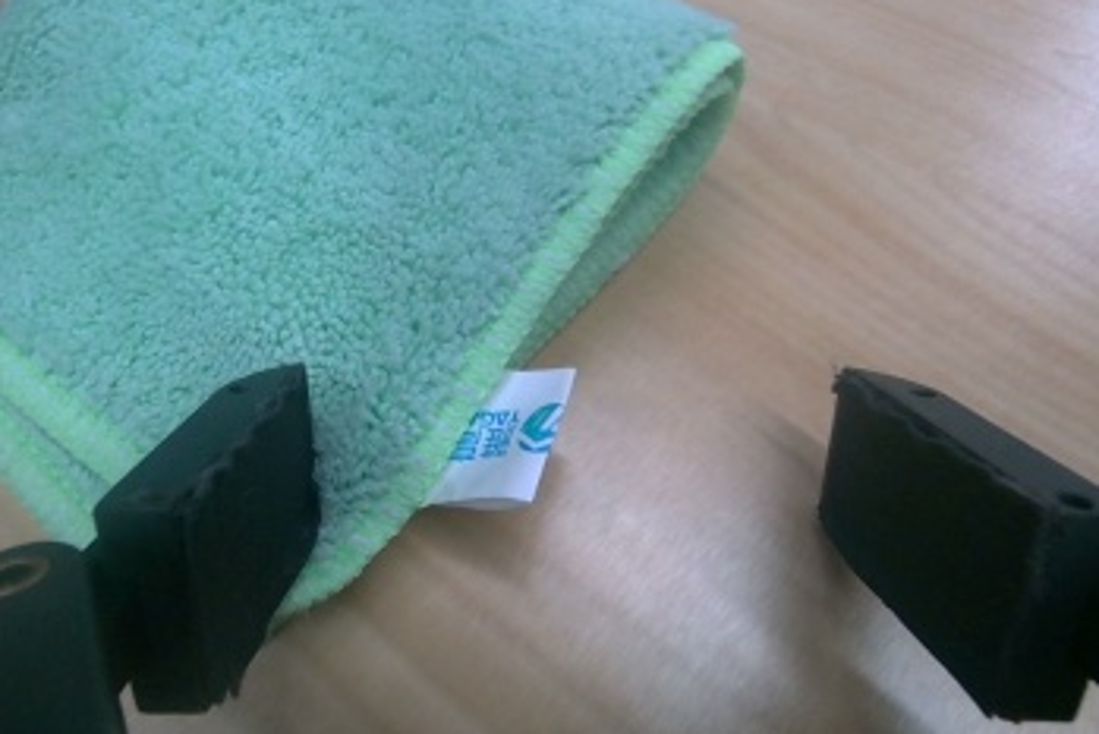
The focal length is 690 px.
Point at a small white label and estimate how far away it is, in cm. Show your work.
Position in the image: (508, 436)
Opposite edges: (479, 506), (525, 372)
Size in the image = √((525 − 479)² + (506 − 372)²) = 142 px
Physical size ≈ 1.9 cm
Depth = focal length × physical size / size in the image = 690 × 1.9 / 142 = 9.2 cm
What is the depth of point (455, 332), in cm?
8.9
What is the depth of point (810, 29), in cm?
14.9
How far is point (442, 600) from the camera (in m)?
0.099
